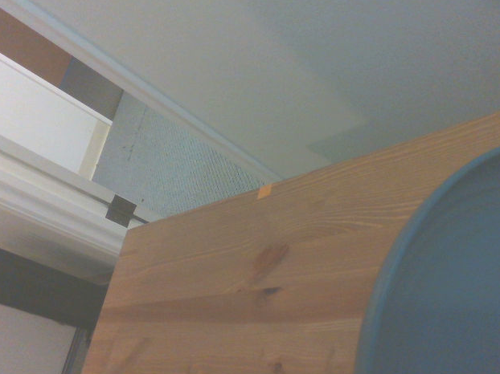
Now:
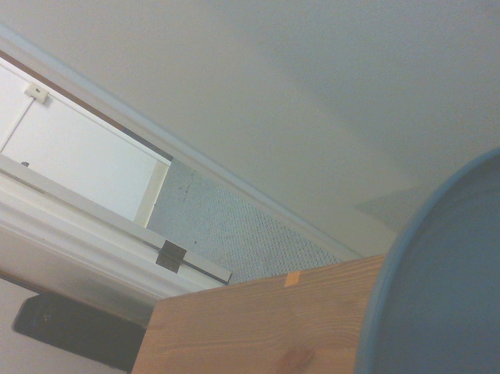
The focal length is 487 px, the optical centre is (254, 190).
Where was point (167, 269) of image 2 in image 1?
[117, 223]
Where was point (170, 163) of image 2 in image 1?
[112, 122]
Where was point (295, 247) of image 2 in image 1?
hidden
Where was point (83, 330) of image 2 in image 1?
[32, 286]
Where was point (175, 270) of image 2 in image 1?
[125, 225]
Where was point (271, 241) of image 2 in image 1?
[220, 195]
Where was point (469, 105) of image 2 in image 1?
[415, 43]
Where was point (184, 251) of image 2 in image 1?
[134, 206]
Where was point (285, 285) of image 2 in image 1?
[258, 197]
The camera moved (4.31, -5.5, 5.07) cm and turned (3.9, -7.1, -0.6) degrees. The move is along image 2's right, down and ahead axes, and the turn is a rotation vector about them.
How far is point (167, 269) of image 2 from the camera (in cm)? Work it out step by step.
Match in image 1: (117, 223)
Lens distortion: small
With the camera's turn undone = (117, 223) rotated by (-3.9, 7.1, 0.6) degrees = (179, 254)
Disparity in y = 254 - 269 = -15 px
Pixels from centre = 254 - 190 = 64 px
Depth = (focal length * move down - pixels from centre * move ahead) / disparity = (487 * (-5.5) - 64 * 5.07) / (-15) = (-2678.5 - 324.48) / (-15) = -3002.98 / (-15) = 200.2 cm
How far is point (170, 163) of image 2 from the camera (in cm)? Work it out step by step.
Match in image 1: (112, 122)
Lens distortion: small
With the camera's turn undone = (112, 122) rotated by (-3.9, 7.1, 0.6) degrees = (177, 156)
Disparity in x = 177 - 170 = 7 px, too small to triangulate
Depth ≈ 375.6 cm
